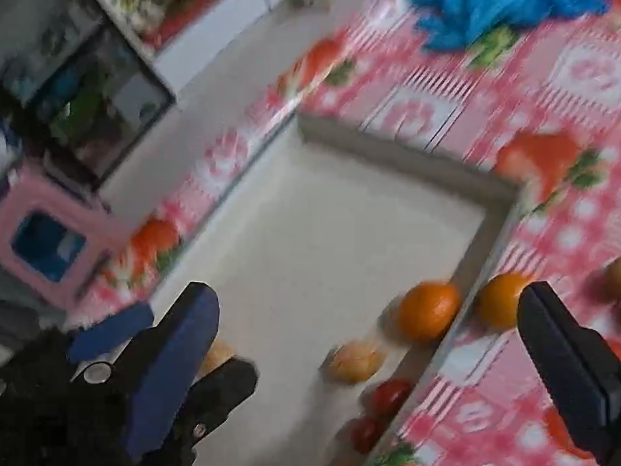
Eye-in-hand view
What would you say the width of the orange at (430, 306) is? Give it in cm. 3.2
Compute the norm of the vector from the orange at (430, 306) to the tray at (337, 219). Give it in cm. 11.5
Ranking the tray and the orange at (430, 306) by distance from the camera, which comes out farther? tray
